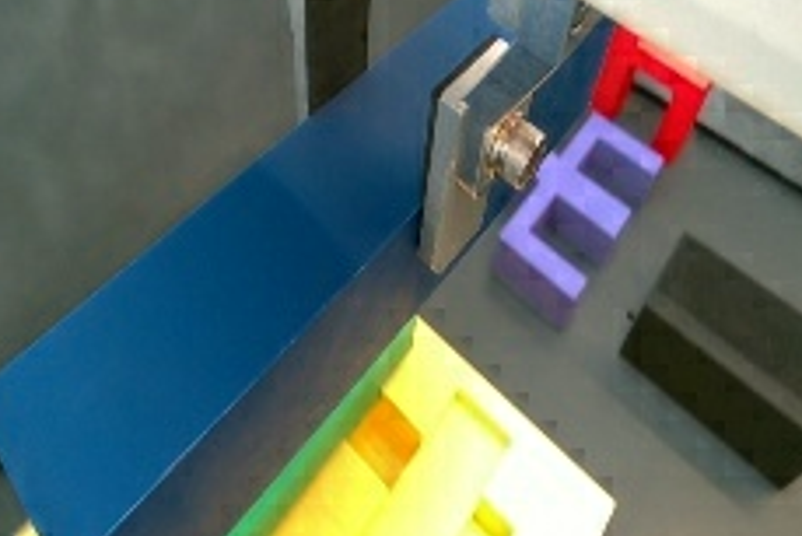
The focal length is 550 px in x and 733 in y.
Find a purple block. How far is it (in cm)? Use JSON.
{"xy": [572, 211], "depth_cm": 44.1}
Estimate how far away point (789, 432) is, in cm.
33.9
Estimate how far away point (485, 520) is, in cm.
31.0
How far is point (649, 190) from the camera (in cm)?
48.8
